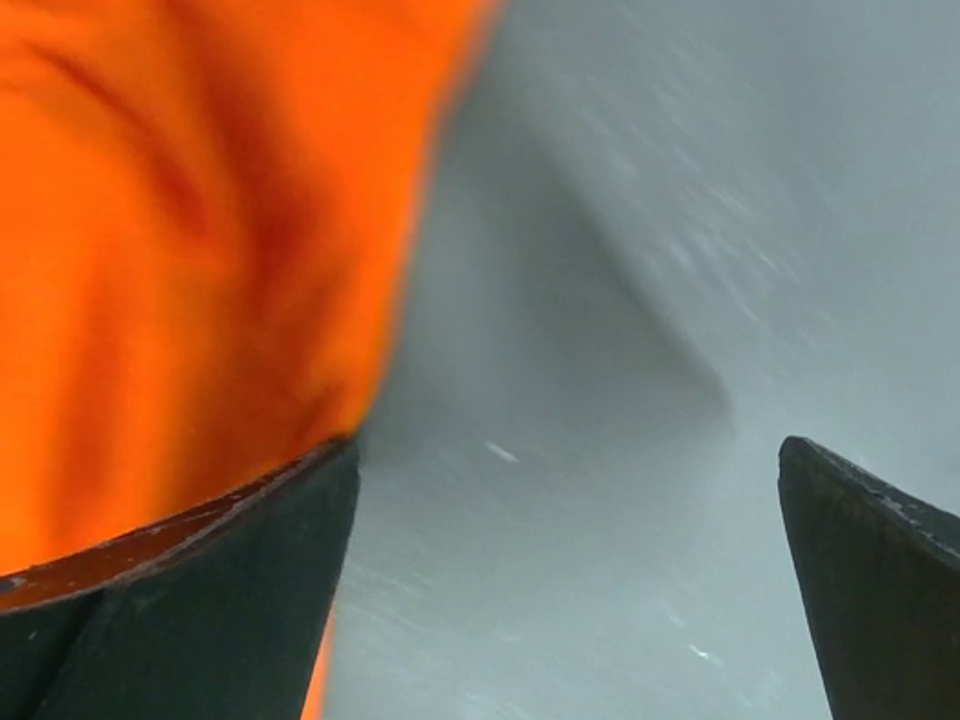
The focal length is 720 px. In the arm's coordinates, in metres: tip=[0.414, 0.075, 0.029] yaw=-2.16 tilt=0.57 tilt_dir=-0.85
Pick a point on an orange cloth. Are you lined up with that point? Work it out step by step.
Orange cloth: at (228, 81)
Where the gripper would land: (557, 429)
Error right in the image: about -0.058 m
Error up in the image: about 0.072 m
Image right, in the arm's axes = (cos(yaw), sin(yaw)) = (cos(-2.16), sin(-2.16)) = (-0.556, -0.831)
Image up, in the arm's axes = (-sin(yaw), cos(yaw)) = (0.831, -0.556)
Move = error right * image right + error up * image up = -0.058 * (-0.556, -0.831) + 0.072 * (0.831, -0.556) = (0.092, 0.008) m
Goal = tip + move = (0.414, 0.075) + (0.092, 0.008) = (0.506, 0.083) m
Distance to move = sqrt(0.092^2 + 0.008^2) = 0.092 m
Lined up (within 0.02 m)? 0.092 >= 0.02, so no
